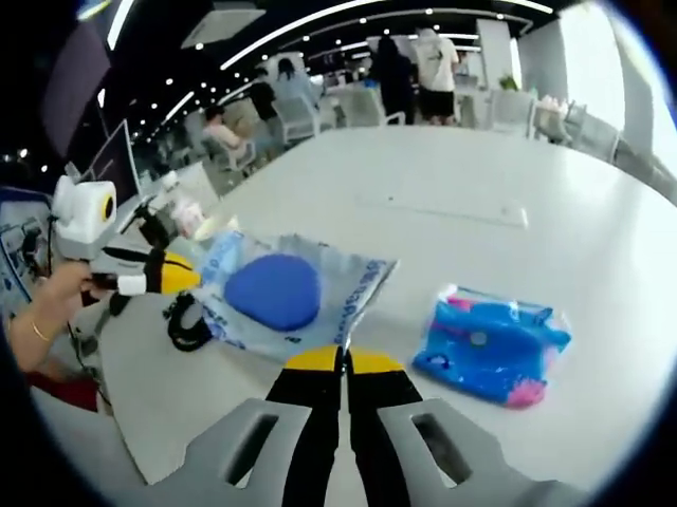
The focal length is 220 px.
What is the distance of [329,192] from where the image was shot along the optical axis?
1.445 feet

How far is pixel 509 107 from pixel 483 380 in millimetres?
2020

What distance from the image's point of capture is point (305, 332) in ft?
0.508

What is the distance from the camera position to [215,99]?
3435 mm

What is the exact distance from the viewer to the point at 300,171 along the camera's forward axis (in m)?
0.584

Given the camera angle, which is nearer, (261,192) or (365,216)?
(365,216)

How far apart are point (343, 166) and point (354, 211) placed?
22.8 centimetres

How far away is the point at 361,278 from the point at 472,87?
5464 millimetres

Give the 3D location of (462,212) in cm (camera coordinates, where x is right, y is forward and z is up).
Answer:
(18.3, 30.6, 5.6)

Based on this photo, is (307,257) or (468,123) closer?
(307,257)

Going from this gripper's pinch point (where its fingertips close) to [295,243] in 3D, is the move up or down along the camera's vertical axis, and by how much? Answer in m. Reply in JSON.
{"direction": "up", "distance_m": 0.061}

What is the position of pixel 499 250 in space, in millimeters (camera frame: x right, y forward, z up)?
(200, 236, -2)

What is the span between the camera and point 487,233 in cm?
26.3

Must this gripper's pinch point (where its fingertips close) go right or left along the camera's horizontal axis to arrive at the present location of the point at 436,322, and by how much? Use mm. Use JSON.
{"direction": "right", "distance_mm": 65}

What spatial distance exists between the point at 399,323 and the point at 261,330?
0.127 metres

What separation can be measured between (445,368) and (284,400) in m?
0.142

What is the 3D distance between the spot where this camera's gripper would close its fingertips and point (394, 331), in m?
0.085

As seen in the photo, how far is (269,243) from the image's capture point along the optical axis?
235mm

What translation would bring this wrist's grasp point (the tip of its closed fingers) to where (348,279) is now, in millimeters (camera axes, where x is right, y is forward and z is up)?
(-7, 40, 33)

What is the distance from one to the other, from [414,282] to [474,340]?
9.8 cm

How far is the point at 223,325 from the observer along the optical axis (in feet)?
0.581

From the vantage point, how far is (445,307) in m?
0.157

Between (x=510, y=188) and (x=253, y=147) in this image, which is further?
(x=253, y=147)

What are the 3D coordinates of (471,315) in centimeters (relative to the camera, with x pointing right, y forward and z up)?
(10.0, 14.9, -5.1)

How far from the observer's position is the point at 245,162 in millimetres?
2296

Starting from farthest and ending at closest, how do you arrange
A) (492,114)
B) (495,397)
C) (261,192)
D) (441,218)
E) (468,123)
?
1. (468,123)
2. (492,114)
3. (261,192)
4. (441,218)
5. (495,397)

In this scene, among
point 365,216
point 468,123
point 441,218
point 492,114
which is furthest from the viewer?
point 468,123
